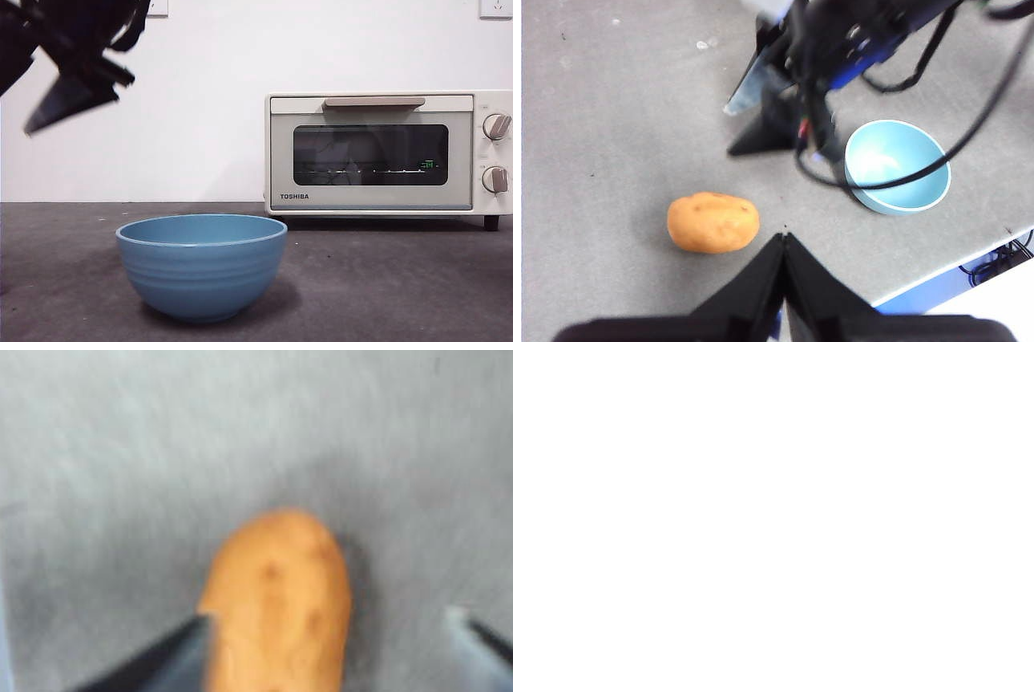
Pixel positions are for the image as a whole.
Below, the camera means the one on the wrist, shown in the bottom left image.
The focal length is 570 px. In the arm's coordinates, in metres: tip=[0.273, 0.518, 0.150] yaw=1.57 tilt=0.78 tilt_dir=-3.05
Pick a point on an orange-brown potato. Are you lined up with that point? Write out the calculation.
Orange-brown potato: at (277, 626)
Where the gripper would land if lowered vertically: (360, 686)
Gap right in the image ~ -0.028 m
Gap up in the image ~ 0.016 m
Image right, in the arm's axes = (cos(yaw), sin(yaw)) = (cos(1.57), sin(1.57)) = (0.001, 1.000)
Image up, in the arm's axes = (-sin(yaw), cos(yaw)) = (-1.000, 0.001)
Move = gap right * image right + gap up * image up = -0.028 * (0.001, 1.000) + 0.016 * (-1.000, 0.001) = (-0.016, -0.028) m
New position = tip + move = (0.273, 0.518) + (-0.016, -0.028) = (0.257, 0.490) m
Length of the move = sqrt((-0.016)**2 + (-0.028)**2) = 0.032 m
Lined up (within 0.02 m)? 0.032 >= 0.02, so no
